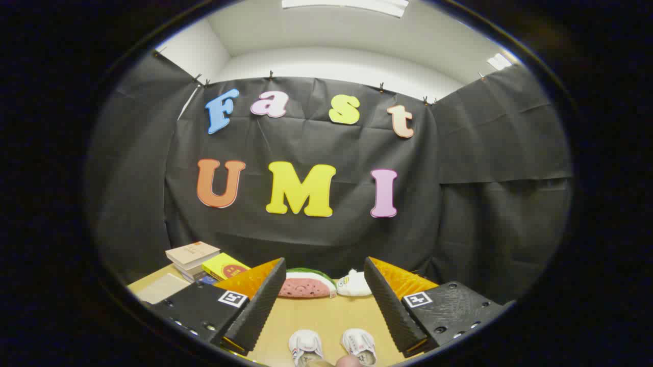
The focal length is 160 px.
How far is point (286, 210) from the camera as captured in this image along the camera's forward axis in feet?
2.666

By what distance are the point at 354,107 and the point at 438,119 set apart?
2.241 feet

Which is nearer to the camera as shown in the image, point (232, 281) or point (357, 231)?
point (232, 281)

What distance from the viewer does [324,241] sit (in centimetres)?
81.4

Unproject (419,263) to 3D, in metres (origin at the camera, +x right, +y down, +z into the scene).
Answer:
(0.583, 0.591, 0.858)

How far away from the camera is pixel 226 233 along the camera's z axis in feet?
2.421

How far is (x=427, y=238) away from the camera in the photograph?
34.69 inches

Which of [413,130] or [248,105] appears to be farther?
[413,130]

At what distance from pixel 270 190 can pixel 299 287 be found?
1.825ft

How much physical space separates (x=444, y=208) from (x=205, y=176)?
1500 mm

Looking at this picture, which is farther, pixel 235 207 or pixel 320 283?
pixel 235 207

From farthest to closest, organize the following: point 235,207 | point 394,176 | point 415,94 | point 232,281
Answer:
1. point 415,94
2. point 394,176
3. point 235,207
4. point 232,281

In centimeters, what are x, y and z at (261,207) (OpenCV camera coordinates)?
(-36.3, 12.8, 79.5)

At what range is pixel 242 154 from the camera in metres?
0.803

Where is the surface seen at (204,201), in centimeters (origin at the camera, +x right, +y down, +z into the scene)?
(-73.2, 9.8, 73.8)

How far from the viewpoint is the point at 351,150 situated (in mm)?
888

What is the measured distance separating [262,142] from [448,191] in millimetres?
1178

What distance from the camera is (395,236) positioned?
874mm

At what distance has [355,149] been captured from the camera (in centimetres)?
89.1

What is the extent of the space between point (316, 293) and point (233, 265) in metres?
0.381

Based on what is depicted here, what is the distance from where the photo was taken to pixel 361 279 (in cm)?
54.4

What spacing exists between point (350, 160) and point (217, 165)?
771mm

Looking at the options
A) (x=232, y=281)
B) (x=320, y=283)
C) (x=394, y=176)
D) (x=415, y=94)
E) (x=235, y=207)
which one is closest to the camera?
(x=232, y=281)
